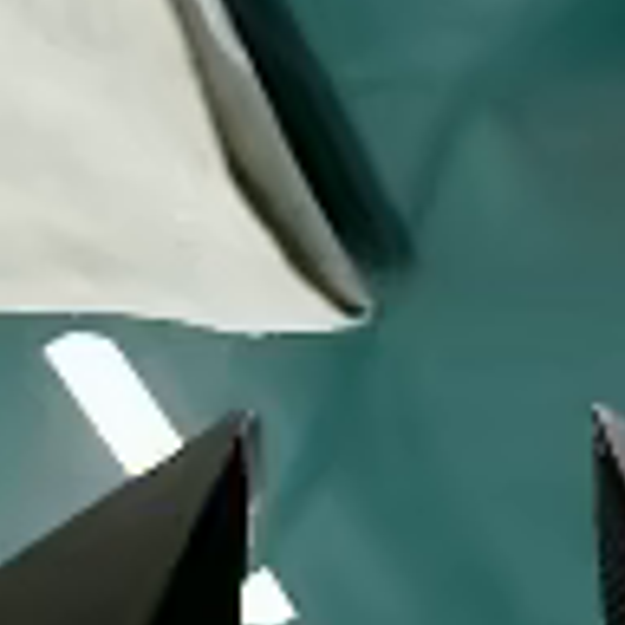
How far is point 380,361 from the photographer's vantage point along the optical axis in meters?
0.21

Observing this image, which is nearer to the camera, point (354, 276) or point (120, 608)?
point (120, 608)

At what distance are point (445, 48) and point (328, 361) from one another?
0.06 metres

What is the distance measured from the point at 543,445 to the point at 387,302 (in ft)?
0.10

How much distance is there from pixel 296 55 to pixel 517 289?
0.137 feet

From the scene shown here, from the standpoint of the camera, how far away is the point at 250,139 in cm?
18.9

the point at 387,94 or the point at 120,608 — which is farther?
the point at 387,94

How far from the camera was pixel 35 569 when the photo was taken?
4.90 inches

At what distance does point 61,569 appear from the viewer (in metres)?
0.12

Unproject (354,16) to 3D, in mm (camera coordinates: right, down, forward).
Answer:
(5, -34, 171)

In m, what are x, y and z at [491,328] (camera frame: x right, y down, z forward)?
(0.024, 0.002, 0.198)

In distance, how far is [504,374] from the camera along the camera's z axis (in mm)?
203

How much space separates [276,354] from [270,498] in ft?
0.12

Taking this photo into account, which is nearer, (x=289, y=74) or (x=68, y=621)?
(x=68, y=621)

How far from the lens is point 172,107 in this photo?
19.1 centimetres

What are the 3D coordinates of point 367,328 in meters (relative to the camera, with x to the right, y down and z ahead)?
(0.008, 0.002, 0.208)

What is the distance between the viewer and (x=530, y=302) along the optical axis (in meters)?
0.19

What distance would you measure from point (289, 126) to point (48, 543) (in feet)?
0.24

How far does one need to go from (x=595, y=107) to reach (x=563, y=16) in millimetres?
12

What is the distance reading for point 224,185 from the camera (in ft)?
0.64

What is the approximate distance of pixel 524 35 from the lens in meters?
0.16
